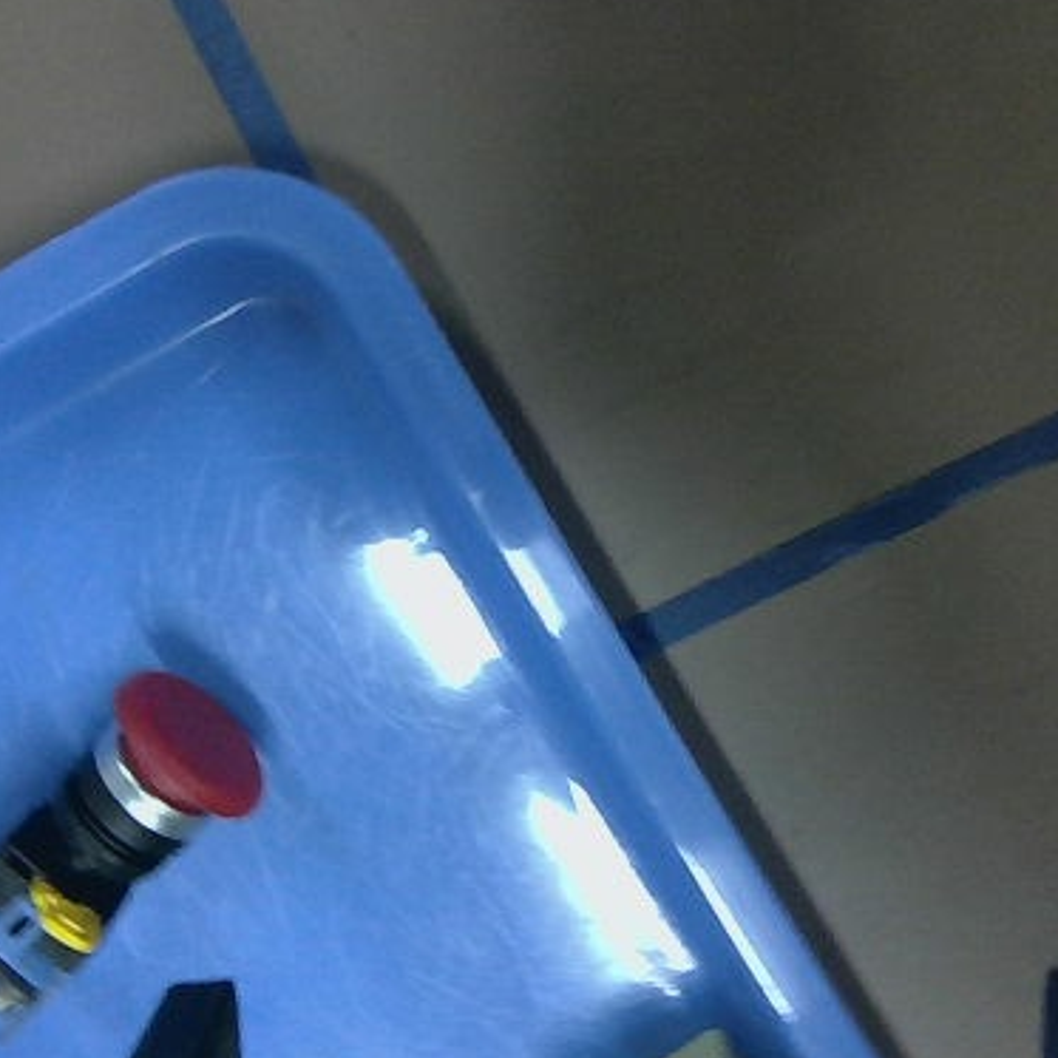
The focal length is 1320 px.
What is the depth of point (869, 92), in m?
0.281
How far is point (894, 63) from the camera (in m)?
0.280
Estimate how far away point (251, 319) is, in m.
0.286
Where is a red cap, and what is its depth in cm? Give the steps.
Position in the image: (191, 753)
Opposite edges: (122, 685), (249, 812)
Size in the image = √((249 - 122)² + (812 - 685)²) = 180 px
Physical size ≈ 3.8 cm
Depth = focal length × physical size / size in the image = 1320 × 3.8 / 180 = 27.9 cm
